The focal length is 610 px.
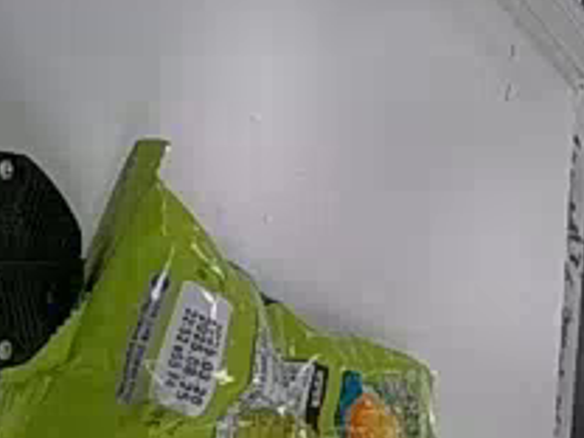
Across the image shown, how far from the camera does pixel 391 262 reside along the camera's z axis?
37.0 cm

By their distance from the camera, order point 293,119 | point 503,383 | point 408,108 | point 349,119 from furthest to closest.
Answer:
1. point 503,383
2. point 408,108
3. point 349,119
4. point 293,119

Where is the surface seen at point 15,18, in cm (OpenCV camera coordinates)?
(-9.8, -7.1, 21.6)

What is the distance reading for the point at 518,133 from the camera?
509mm

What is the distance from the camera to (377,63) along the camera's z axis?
37.4 cm

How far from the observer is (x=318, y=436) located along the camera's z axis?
244mm

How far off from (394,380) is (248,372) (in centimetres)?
11.0

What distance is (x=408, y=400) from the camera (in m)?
0.308

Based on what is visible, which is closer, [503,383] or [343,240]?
[343,240]

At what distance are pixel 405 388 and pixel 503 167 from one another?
24.3cm

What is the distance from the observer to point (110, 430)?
182mm

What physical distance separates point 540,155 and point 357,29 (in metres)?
0.254

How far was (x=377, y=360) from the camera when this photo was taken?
0.967ft

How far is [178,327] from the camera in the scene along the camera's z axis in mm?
196

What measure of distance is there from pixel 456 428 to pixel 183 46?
30.5 centimetres

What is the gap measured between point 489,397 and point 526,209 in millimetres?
161

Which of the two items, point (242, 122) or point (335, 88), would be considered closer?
point (242, 122)

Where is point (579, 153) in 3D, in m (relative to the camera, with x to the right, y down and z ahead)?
(1.254, -0.285, 2.719)

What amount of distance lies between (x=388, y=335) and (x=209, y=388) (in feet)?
0.600

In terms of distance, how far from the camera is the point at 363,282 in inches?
13.74

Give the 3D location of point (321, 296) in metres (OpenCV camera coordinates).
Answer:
(0.015, 0.041, 0.323)

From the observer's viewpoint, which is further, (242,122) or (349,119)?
(349,119)

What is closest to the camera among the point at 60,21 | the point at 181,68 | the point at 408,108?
the point at 60,21
